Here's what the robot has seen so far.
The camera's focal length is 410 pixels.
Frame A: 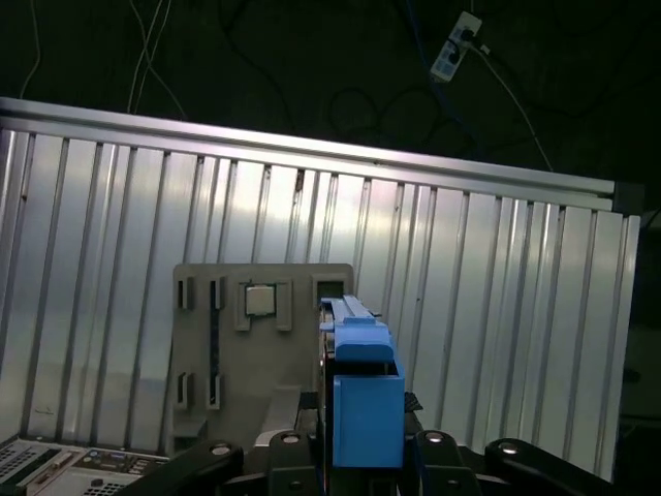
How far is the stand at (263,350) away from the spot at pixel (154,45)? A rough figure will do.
Measured point to point, the stand at (263,350) and the spot at pixel (154,45) are 1269 millimeters apart.
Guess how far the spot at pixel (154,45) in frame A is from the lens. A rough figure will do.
The spot at pixel (154,45) in frame A is at a depth of 1330 millimeters.
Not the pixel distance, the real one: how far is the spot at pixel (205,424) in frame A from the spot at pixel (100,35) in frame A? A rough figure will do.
The distance from the spot at pixel (205,424) in frame A to the spot at pixel (100,35) in frame A is 1387 millimeters.
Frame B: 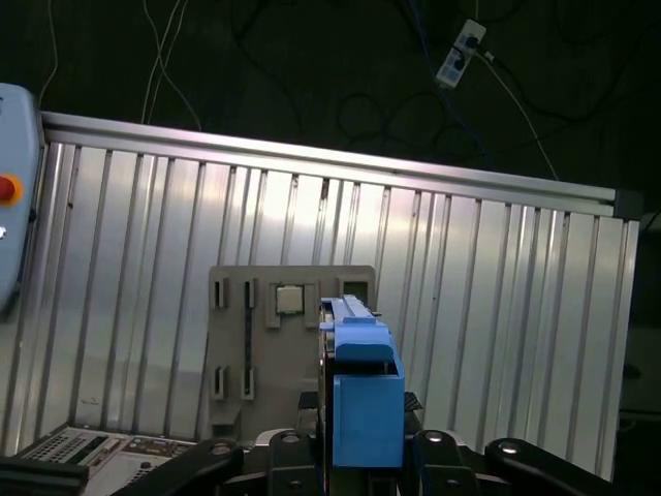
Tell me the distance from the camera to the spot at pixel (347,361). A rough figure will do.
The camera sees the spot at pixel (347,361) at a depth of 118 millimeters.
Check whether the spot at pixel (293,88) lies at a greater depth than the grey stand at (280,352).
Yes
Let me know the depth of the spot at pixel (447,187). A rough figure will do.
From where the picture was taken, the spot at pixel (447,187) is about 529 millimeters away.
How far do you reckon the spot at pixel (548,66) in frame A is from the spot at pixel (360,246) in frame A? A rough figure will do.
The actual distance between the spot at pixel (548,66) in frame A and the spot at pixel (360,246) in frame A is close to 1278 millimeters.
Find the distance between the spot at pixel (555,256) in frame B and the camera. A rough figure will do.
The spot at pixel (555,256) in frame B has a depth from the camera of 533 millimeters.
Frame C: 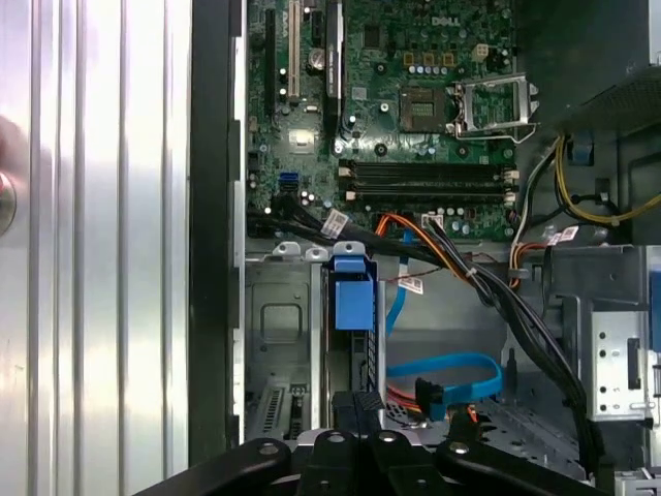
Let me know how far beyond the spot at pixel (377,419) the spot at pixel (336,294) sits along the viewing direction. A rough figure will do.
Along the optical axis, the spot at pixel (336,294) is offset behind the spot at pixel (377,419) by 85 millimeters.
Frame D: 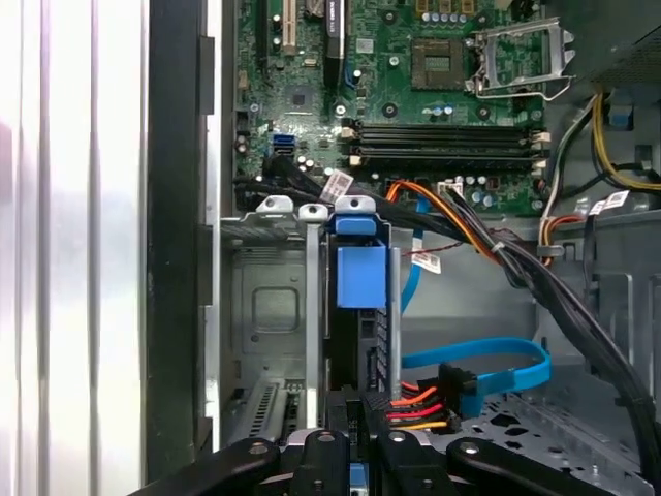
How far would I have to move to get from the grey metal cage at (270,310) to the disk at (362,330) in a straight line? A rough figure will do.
As the crow flies, the grey metal cage at (270,310) to the disk at (362,330) is 160 millimeters.
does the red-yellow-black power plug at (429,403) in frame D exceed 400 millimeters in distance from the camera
No
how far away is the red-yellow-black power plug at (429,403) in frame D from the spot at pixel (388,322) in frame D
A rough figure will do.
A string stretched from the spot at pixel (388,322) in frame D to the red-yellow-black power plug at (429,403) in frame D would measure 39 millimeters.
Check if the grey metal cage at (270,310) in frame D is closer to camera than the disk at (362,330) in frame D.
No
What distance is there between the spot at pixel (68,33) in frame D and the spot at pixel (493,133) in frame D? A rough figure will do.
distance from the spot at pixel (68,33) in frame D to the spot at pixel (493,133) in frame D is roughly 349 millimeters
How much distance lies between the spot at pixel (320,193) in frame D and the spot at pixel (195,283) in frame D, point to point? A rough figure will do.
The segment joining the spot at pixel (320,193) in frame D and the spot at pixel (195,283) in frame D has a length of 116 millimeters.
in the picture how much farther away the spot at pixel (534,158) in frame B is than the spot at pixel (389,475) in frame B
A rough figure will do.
The range offset of the spot at pixel (534,158) in frame B beyond the spot at pixel (389,475) in frame B is 1284 millimeters.
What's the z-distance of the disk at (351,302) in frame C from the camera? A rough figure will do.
The photo places the disk at (351,302) in frame C at a depth of 224 millimeters.
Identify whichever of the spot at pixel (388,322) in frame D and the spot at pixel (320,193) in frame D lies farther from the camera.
For the spot at pixel (388,322) in frame D versus the spot at pixel (320,193) in frame D, the deeper object is the spot at pixel (320,193) in frame D.
